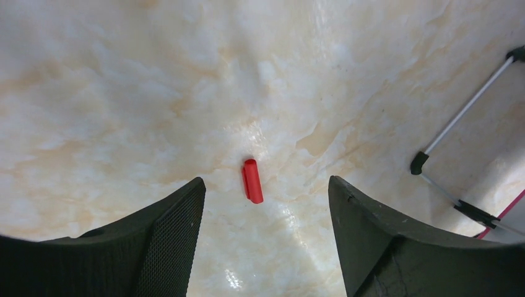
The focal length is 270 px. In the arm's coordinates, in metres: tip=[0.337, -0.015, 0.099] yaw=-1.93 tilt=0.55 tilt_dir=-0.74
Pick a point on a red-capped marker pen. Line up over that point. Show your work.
Red-capped marker pen: at (250, 171)
Spot straight below the gripper: (244, 136)
Gap right in the image ~ 0.003 m
Gap up in the image ~ -0.030 m
Image right, in the arm's axes = (cos(yaw), sin(yaw)) = (cos(-1.93), sin(-1.93)) = (-0.352, -0.936)
Image up, in the arm's axes = (-sin(yaw), cos(yaw)) = (0.936, -0.352)
Move = gap right * image right + gap up * image up = 0.003 * (-0.352, -0.936) + (-0.030) * (0.936, -0.352) = (-0.029, 0.008) m
Target = tip + move = (0.337, -0.015) + (-0.029, 0.008) = (0.308, -0.007) m
Length of the move = sqrt((-0.029)**2 + 0.008**2) = 0.030 m
Lined up already (within 0.02 m)? 0.030 >= 0.02, so no
